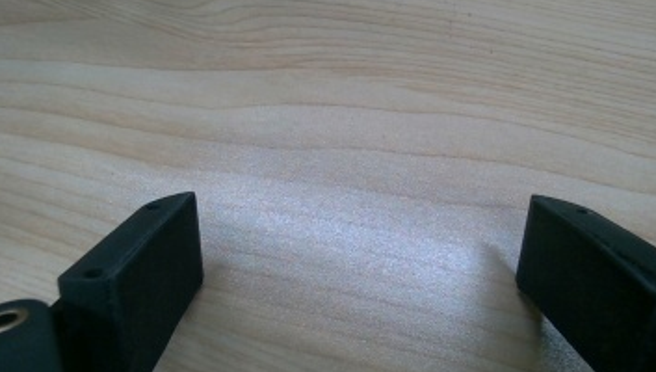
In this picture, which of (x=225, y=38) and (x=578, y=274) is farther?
(x=225, y=38)

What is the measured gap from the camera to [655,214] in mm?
73

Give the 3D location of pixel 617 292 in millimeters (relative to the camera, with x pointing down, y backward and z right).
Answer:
(11, -42, 30)

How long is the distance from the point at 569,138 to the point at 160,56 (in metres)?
0.089

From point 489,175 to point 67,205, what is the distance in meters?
0.078

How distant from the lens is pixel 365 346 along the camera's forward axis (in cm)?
6.2

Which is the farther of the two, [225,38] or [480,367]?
[225,38]

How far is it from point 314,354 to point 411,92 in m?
0.056

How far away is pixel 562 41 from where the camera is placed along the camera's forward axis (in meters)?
0.094

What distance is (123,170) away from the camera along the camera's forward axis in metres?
0.076

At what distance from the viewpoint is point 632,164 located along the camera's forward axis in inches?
3.09

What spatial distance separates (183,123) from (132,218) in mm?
34

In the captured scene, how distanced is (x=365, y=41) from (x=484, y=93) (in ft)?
0.097

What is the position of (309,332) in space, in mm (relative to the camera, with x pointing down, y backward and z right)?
(23, -63, -3)

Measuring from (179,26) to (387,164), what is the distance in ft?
0.198

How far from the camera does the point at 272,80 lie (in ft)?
0.289

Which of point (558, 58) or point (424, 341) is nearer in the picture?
point (424, 341)

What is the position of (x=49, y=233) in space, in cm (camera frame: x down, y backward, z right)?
(0.8, -7.0, -4.9)

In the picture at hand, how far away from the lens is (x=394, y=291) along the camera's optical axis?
0.066 metres

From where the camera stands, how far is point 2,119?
0.268 feet

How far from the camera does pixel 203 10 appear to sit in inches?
3.89
